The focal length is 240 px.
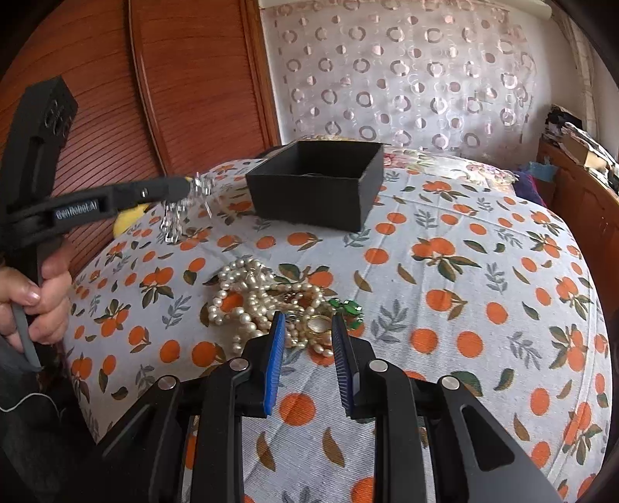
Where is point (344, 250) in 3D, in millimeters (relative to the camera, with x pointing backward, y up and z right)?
(-214, 9, 33)

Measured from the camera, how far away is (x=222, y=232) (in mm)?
267

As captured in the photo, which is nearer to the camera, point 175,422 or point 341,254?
point 175,422

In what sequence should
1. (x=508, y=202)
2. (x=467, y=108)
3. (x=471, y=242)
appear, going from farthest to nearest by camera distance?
(x=467, y=108) → (x=508, y=202) → (x=471, y=242)

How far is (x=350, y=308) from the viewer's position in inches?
6.17

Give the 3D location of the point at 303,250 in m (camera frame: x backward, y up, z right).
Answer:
(-0.222, 0.010, -0.005)

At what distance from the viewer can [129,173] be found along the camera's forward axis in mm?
683

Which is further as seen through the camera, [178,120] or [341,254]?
[178,120]

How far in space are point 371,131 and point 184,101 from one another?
1.636 metres

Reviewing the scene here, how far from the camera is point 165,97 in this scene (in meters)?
0.665

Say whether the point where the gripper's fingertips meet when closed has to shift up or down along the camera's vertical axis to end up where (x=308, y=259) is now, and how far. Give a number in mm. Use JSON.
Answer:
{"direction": "up", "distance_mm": 37}

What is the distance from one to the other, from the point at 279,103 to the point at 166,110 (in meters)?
1.663

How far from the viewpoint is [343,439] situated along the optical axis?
0.332ft

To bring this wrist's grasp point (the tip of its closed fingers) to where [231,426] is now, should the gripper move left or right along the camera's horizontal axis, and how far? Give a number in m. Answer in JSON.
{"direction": "left", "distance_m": 0.021}

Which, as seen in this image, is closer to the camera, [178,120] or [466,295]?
[466,295]

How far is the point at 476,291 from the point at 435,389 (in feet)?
0.435

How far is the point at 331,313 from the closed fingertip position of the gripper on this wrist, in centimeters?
3.6

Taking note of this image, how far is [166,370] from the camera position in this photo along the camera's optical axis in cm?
14.2

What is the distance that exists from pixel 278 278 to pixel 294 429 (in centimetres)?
12.2

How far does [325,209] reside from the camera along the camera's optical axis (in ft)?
0.740

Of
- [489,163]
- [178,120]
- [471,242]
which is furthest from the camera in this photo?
[489,163]

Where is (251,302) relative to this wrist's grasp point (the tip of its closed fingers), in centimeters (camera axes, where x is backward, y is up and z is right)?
(-3.7, 0.7, -4.2)

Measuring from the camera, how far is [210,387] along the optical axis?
0.061 m

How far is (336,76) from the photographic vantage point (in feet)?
5.317

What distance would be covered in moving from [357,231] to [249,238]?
113 millimetres

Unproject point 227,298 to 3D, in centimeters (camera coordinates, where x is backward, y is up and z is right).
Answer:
(-19.0, -3.1, -6.7)

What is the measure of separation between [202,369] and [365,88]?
7.230ft
